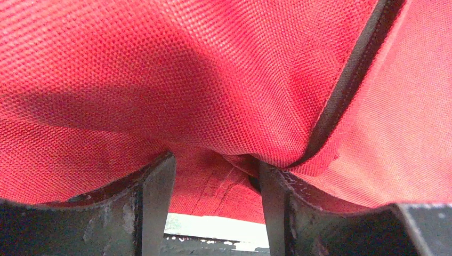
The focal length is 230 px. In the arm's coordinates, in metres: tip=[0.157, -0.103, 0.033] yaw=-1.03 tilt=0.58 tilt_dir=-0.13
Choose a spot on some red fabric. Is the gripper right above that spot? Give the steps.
Red fabric: at (198, 78)
Spot straight below the gripper: (212, 151)
Offset right in the image ≈ -0.016 m
Offset up in the image ≈ 0.056 m
Image right, in the arm's axes = (cos(yaw), sin(yaw)) = (cos(-1.03), sin(-1.03)) = (0.515, -0.857)
Image up, in the arm's axes = (-sin(yaw), cos(yaw)) = (0.857, 0.515)
Move = offset right × image right + offset up × image up = -0.016 × (0.515, -0.857) + 0.056 × (0.857, 0.515) = (0.040, 0.043) m
Target = tip + move = (0.157, -0.103) + (0.040, 0.043) = (0.197, -0.060) m
Length of the move = √(0.040² + 0.043²) = 0.059 m
Lined up (within 0.02 m)? 0.059 ≥ 0.02, so no
